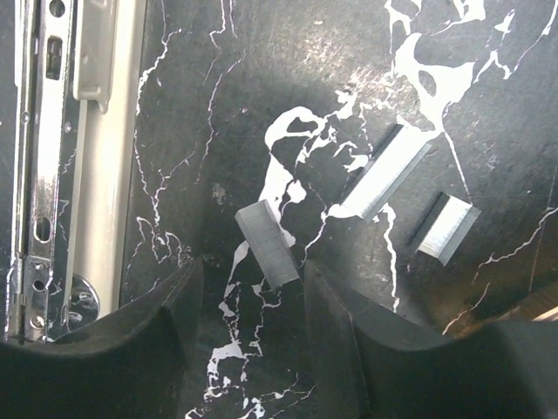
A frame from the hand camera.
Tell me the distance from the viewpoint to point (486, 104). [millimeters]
134 millimeters
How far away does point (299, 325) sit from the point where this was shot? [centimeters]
16.1 centimeters
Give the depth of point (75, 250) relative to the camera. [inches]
5.7 inches
